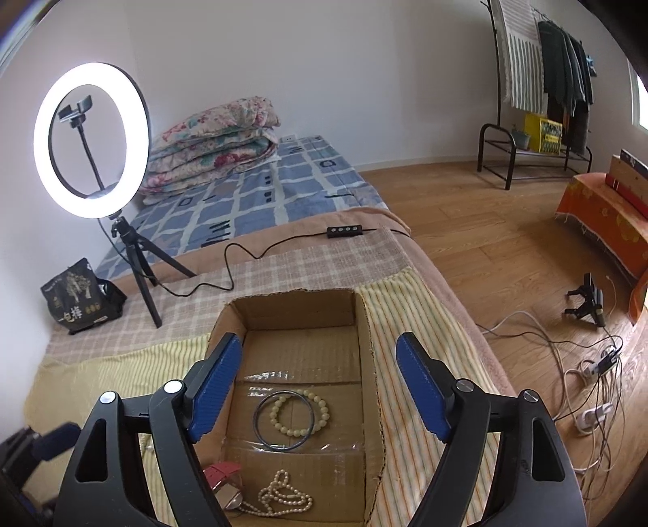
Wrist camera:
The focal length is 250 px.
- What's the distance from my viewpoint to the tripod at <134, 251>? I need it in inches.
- 13.7 in.
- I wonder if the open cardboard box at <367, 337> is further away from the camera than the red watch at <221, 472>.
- Yes.
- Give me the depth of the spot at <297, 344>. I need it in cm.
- 30.5 cm.
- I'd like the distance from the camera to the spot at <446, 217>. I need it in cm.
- 104.8 cm.
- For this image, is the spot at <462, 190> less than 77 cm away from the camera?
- No.
